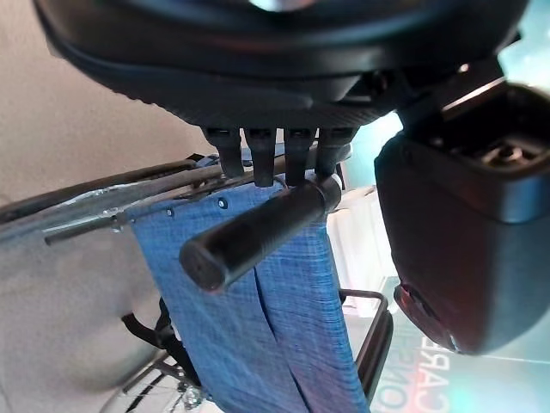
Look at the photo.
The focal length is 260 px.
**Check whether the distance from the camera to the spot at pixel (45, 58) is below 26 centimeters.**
no

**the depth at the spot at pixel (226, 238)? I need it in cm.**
10.7 centimeters

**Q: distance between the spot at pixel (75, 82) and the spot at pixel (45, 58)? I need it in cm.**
7.3 centimeters

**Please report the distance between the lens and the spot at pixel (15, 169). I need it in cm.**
57.6 centimeters

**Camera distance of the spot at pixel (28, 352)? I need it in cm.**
56.0 centimeters

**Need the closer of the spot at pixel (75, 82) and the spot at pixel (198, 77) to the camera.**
the spot at pixel (198, 77)

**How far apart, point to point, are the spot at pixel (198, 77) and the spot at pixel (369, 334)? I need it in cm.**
68.5 centimeters

